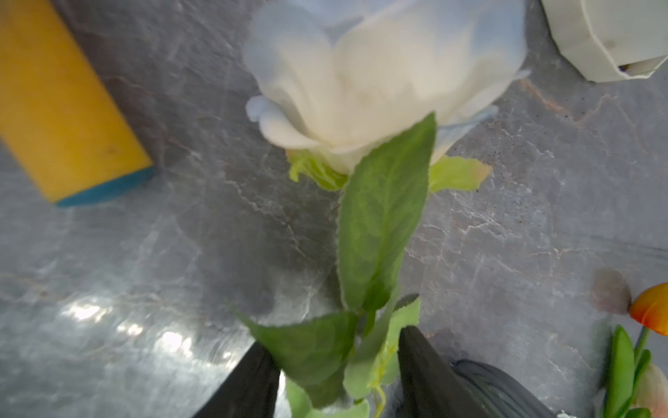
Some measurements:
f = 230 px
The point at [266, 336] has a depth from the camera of 2.5 inches.
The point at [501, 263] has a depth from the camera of 6.4 inches.
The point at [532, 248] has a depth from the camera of 6.8 inches.
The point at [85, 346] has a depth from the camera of 3.3 inches.
